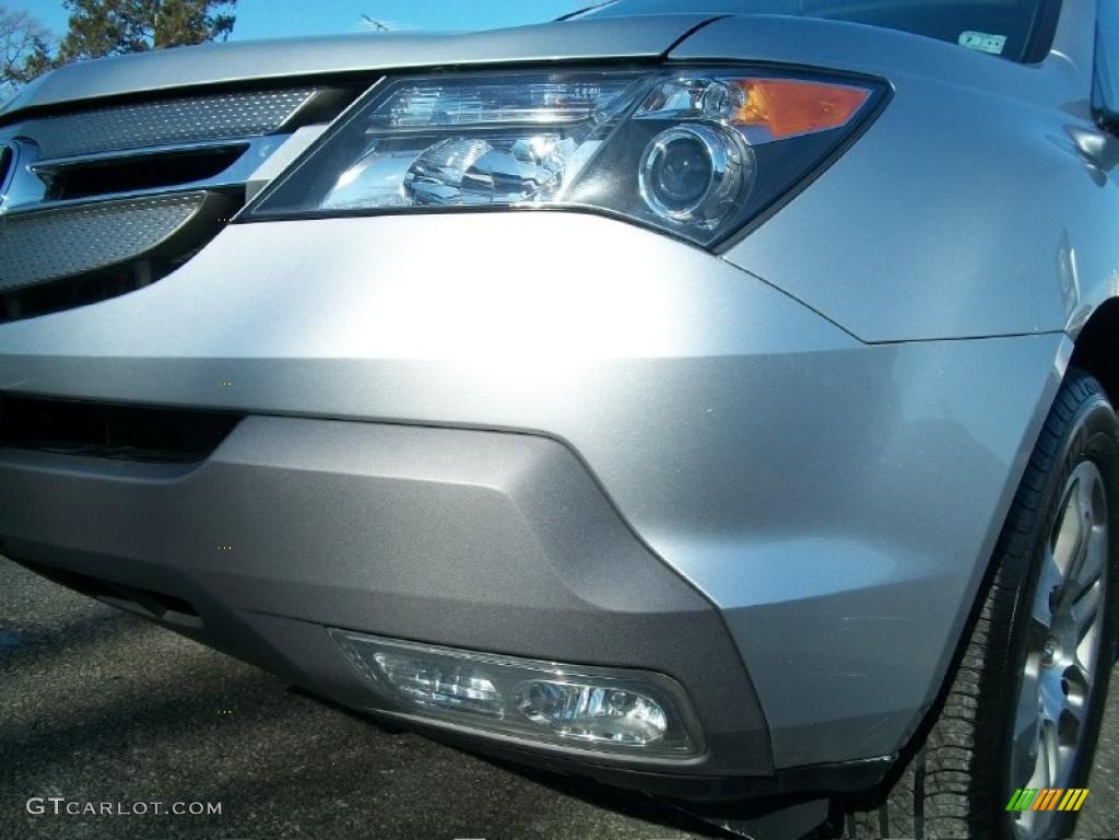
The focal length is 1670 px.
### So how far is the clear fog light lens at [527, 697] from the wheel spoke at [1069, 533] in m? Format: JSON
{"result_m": 0.67}

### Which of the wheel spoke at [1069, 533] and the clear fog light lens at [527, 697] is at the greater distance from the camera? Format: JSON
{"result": "wheel spoke"}

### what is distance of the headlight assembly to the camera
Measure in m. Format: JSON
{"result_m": 1.50}

